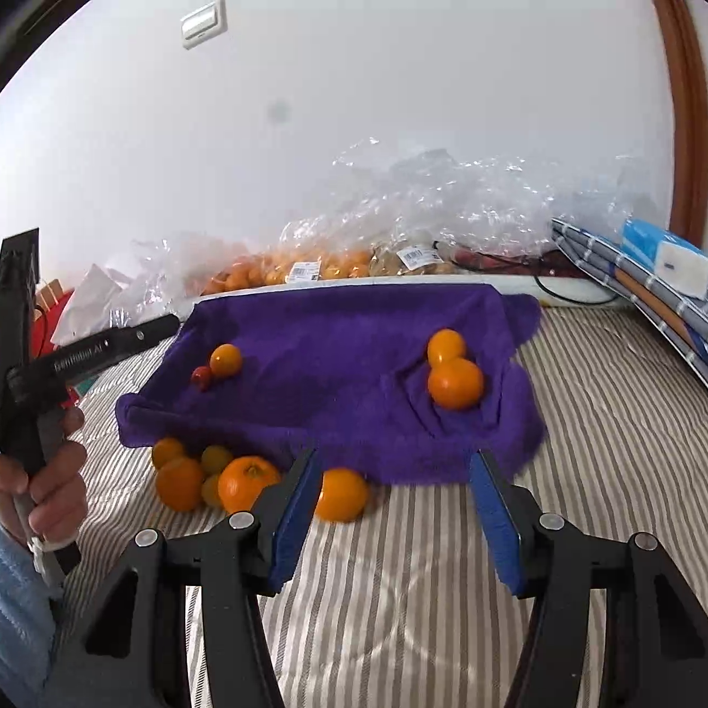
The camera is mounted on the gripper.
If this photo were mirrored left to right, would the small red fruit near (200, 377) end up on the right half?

Yes.

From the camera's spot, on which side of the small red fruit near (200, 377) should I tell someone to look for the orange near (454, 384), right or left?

Right.

